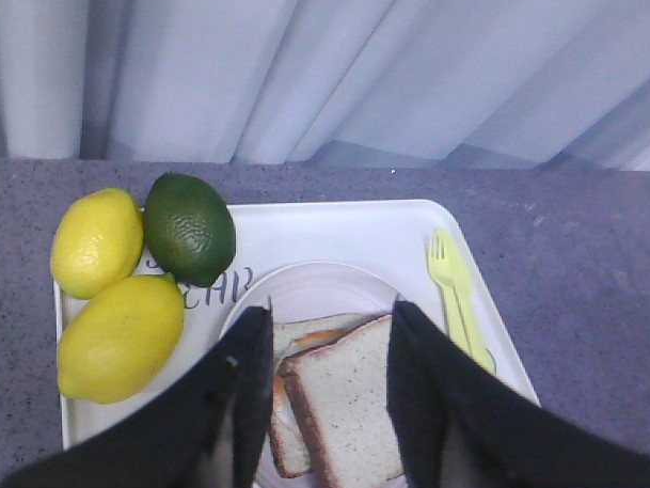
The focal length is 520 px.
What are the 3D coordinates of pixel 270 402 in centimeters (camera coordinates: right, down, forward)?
(-1.1, 3.2, 11.0)

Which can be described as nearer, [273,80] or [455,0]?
[273,80]

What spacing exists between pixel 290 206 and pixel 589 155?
502 mm

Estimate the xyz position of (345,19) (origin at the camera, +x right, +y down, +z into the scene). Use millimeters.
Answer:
(14, -159, 365)

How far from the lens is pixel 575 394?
50.7cm

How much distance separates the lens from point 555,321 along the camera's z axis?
544 mm

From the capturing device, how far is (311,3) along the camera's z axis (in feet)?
1.179

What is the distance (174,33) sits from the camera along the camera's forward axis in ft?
1.169

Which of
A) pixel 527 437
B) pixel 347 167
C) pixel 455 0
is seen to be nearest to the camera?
pixel 527 437

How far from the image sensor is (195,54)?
36.6cm

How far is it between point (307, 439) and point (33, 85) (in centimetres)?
29.4

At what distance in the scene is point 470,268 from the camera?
1.703 ft

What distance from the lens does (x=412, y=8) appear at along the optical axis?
0.375 m

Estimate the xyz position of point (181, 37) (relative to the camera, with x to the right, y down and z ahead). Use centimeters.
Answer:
(-9.9, -14.2, 35.7)

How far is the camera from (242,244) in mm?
435

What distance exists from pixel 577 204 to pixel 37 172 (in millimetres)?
598

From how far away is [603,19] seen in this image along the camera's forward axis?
1.777ft

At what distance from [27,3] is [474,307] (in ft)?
1.388

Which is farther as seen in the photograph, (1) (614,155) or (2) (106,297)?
(1) (614,155)

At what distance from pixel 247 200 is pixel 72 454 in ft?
1.317

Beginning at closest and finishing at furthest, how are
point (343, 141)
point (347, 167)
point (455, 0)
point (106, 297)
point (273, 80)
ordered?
point (106, 297) → point (273, 80) → point (455, 0) → point (347, 167) → point (343, 141)

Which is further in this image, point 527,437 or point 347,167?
point 347,167

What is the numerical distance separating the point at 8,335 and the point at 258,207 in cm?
20.1
